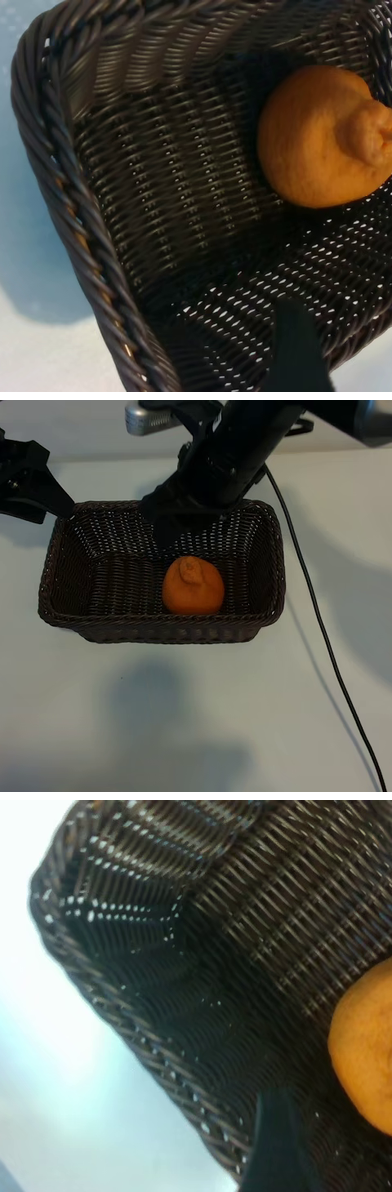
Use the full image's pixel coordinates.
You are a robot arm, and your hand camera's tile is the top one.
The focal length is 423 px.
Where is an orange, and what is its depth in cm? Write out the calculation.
Location: (328, 136)
Edges: (274, 91), (375, 190)
Apparent span = sqrt((375 - 274)**2 + (190 - 91)**2) = 141 px
Real span ~ 6.4 cm
Depth = focal length * real span / apparent span = 423 * 6.4 / 141 = 19.2 cm
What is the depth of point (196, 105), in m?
0.184
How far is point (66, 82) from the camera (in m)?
0.123
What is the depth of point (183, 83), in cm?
17.9
